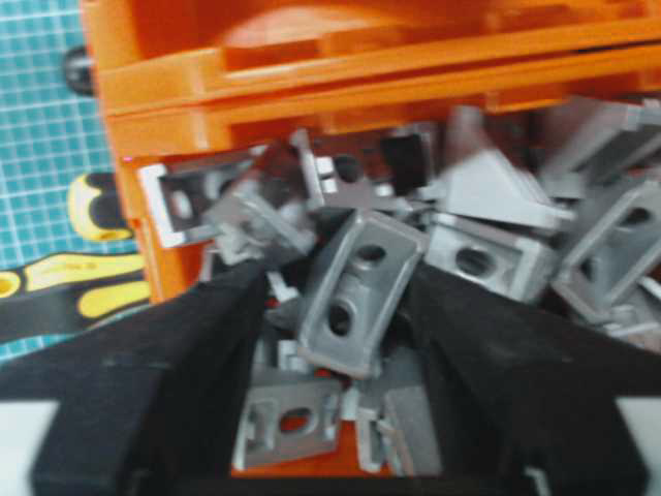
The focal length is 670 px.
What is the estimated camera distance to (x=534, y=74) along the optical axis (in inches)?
5.60

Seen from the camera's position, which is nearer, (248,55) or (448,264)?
(248,55)

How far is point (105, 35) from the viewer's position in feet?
0.523

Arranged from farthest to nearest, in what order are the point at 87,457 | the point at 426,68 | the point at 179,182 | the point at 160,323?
the point at 179,182 > the point at 426,68 > the point at 160,323 > the point at 87,457

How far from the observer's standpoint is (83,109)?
0.386m

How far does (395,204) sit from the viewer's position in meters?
0.169

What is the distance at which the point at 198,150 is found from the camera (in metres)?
0.139

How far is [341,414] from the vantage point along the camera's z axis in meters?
0.177

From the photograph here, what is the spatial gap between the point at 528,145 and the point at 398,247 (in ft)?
0.191

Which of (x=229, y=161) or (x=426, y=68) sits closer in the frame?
(x=426, y=68)

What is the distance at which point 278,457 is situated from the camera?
16.8 cm

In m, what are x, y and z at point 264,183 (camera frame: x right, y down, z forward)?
(-0.014, -0.016, 0.149)

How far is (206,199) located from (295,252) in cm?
3.2

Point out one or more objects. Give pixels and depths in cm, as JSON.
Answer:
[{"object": "container rack", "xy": [311, 93], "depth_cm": 13.7}]

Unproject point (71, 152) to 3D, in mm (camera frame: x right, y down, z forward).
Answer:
(-148, -61, 391)

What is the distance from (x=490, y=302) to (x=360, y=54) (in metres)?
0.057

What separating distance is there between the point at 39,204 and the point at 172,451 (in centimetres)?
34.7

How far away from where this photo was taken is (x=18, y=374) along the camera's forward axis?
8.3 centimetres
